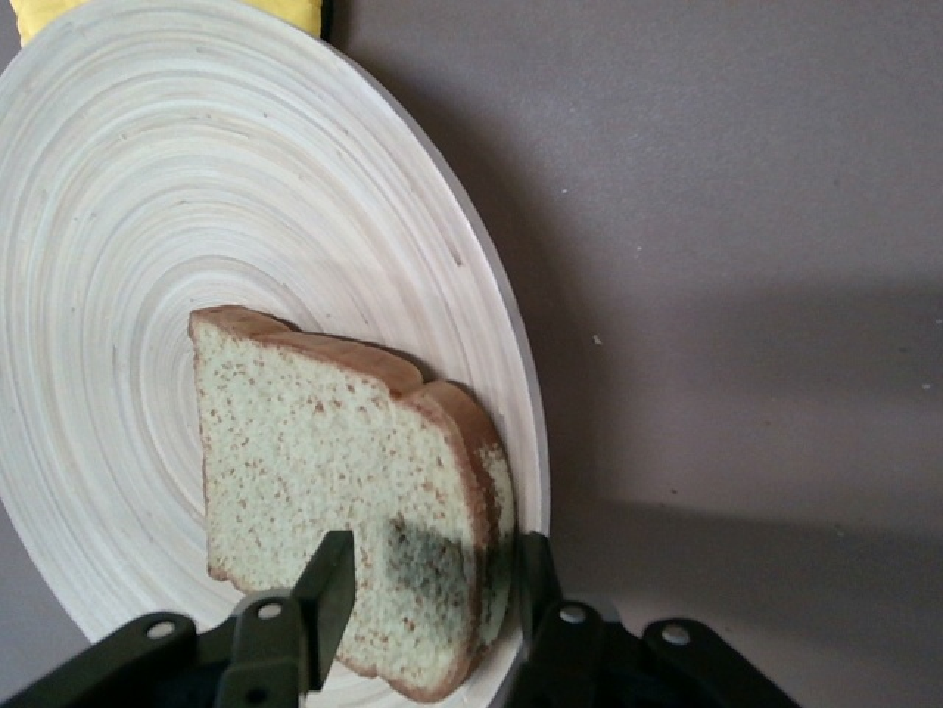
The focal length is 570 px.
What left-right shift would put the TCP in line with the bread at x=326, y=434? [m]
0.037 m to the left.
How far do the fingertips need to slide left or right to match up with the plate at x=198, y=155? [m]
0.095 m to the left.
Is the plate beyond where the jaws end up after a 0.1 m advance along their pointing direction?
Nope.
Is the gripper going to be short of the bread even after moving 0.05 m in the direction it points?
Nope.
